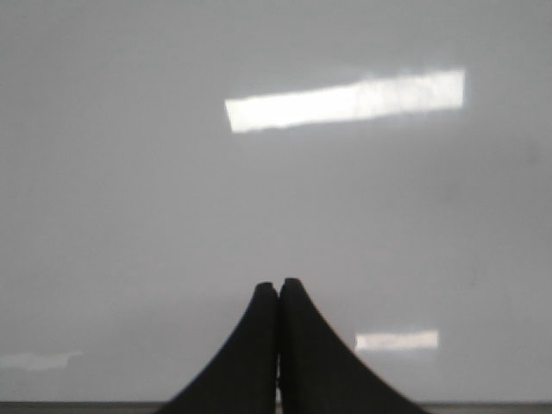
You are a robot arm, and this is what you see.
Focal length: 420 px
* **the spot at (508,70) vs the spot at (506,396) closest:** The spot at (506,396).
* **the spot at (101,375) depth from viewpoint:** 23.2 cm.
* **the spot at (461,283) camera depth:** 22.9 cm.
* **depth to the spot at (82,35):** 30.9 cm.
* **nearer item, the spot at (22,59) vs the spot at (122,263):** The spot at (122,263).
* **distance from the spot at (82,35) to the spot at (506,396):** 34.8 cm.
